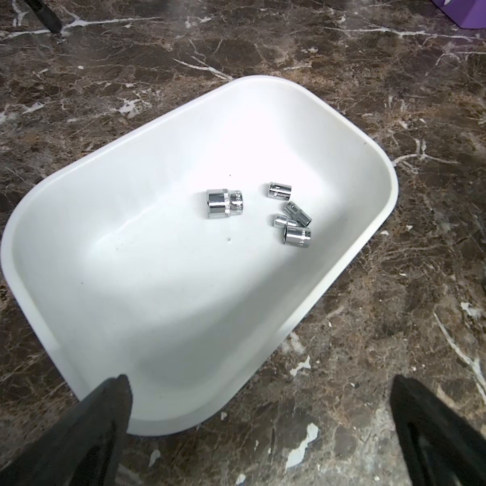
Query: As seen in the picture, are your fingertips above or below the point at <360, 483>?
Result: above
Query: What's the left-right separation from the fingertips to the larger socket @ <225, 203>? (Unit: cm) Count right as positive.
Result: -3.3
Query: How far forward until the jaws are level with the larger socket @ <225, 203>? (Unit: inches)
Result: 6.1
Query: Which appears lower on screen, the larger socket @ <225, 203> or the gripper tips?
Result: the gripper tips
